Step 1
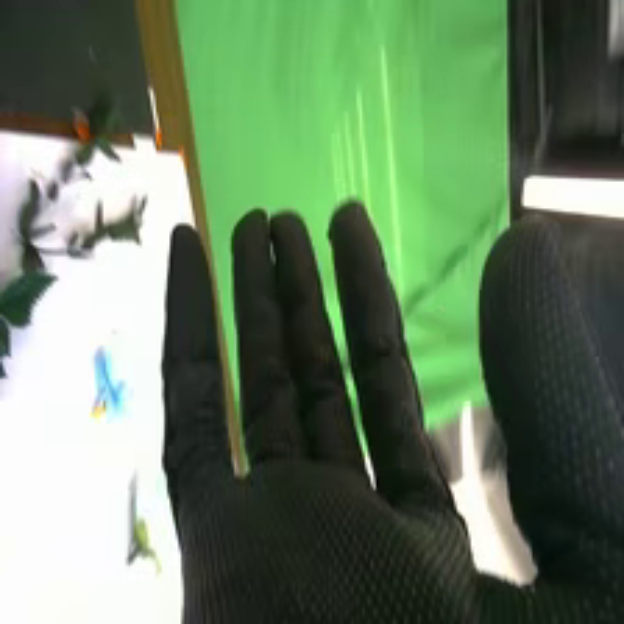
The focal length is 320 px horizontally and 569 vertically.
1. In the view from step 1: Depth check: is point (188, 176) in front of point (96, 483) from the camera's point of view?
Nope.
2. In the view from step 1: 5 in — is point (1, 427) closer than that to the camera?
Nope.
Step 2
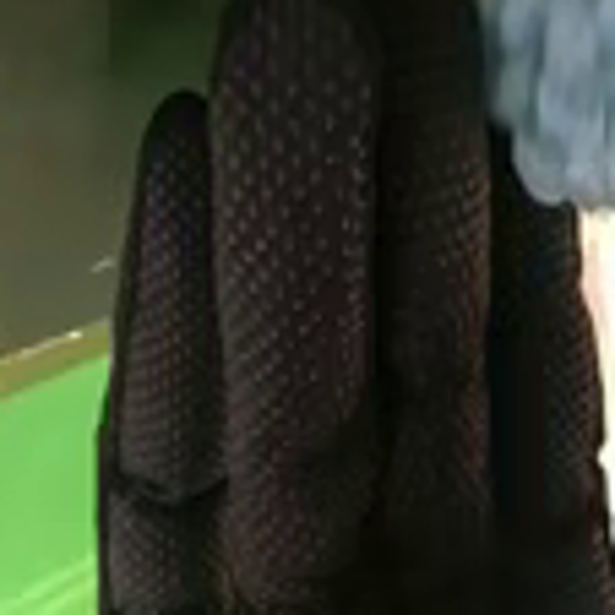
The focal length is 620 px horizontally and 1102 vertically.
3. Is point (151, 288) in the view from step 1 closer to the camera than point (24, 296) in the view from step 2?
Nope.
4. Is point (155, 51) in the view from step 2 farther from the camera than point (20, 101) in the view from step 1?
Nope.
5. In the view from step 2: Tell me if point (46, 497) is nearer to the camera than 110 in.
Yep.
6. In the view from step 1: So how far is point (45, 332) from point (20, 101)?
3.1 in.
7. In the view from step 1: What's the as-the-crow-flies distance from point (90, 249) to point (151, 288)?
3.0 in.
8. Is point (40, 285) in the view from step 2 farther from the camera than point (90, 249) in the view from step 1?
Nope.
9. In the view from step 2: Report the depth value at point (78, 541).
46.1 in.
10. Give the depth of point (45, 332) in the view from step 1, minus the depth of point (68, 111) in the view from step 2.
2.9 in.
